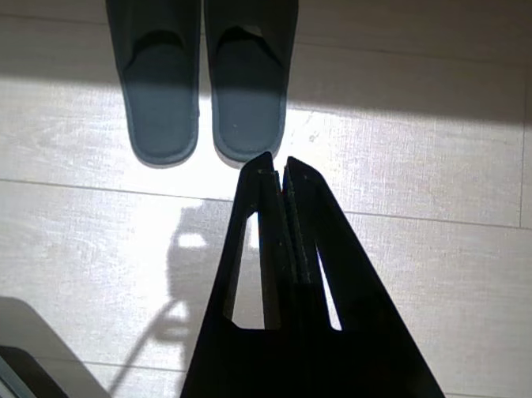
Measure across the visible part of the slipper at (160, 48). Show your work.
True size ≈ 9.9 cm
Edge pixels: (113, 48), (198, 48)
Size in the image = 198 − 113 = 85 px
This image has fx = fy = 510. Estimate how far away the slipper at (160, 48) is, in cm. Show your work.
Distance = focal length × true size ÷ size in the image = 510 × 9.9 ÷ 85 = 59.4 cm
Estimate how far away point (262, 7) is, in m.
0.561
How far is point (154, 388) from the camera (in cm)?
56.9
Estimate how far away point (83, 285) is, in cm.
57.7
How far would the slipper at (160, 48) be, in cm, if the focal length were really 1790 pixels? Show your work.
Distance = focal length × true size ÷ size in the image = 1790 × 9.9 ÷ 85 = 208.5 cm
